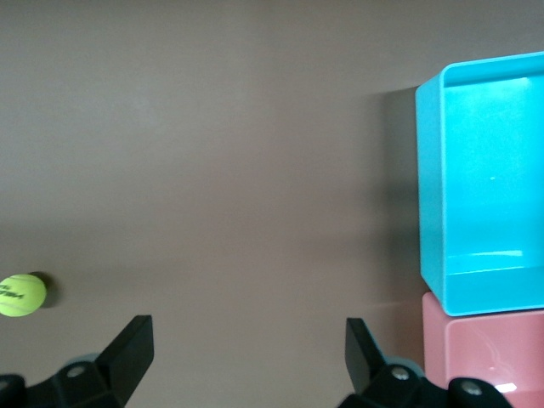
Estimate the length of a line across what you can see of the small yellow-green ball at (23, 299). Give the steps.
Actual size ~ 6.3 cm
Opposite edges: (23, 274), (23, 315)
Apparent size = 315 - 274 = 41 px
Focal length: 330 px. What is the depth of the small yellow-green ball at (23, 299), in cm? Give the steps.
Depth = focal length * actual size / apparent size = 330 * 6.3 / 41 = 50.7 cm
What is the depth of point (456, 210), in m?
0.502
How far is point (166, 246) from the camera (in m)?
0.523
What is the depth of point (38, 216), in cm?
51.9
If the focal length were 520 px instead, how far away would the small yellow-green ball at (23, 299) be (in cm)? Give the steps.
Depth = focal length * actual size / apparent size = 520 * 6.3 / 41 = 79.9 cm
